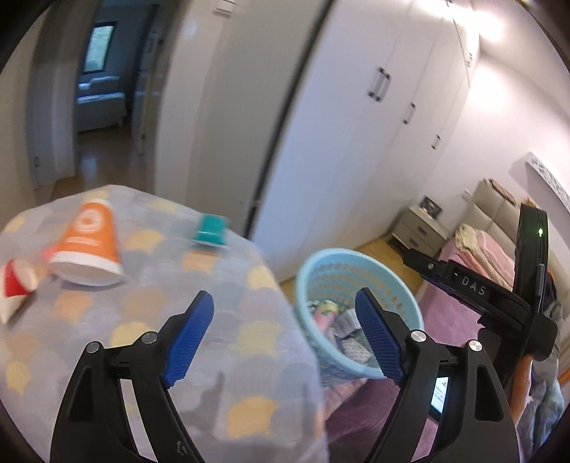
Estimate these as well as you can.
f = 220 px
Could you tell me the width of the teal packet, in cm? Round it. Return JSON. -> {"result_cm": 4}
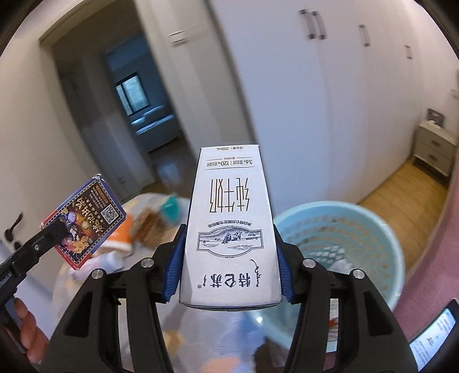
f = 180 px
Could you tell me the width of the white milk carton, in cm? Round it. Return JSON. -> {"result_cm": 5}
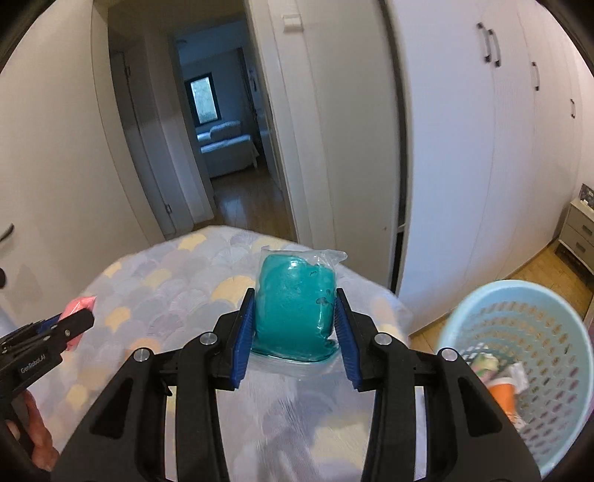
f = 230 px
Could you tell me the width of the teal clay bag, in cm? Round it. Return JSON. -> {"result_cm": 4}
